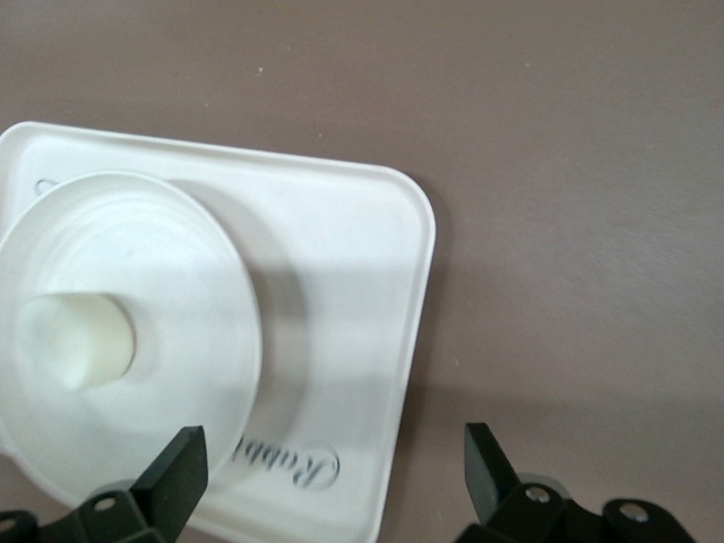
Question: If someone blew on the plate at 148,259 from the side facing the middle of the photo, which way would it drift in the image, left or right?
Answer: Left.

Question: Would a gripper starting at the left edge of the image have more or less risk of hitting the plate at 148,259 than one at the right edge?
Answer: More.

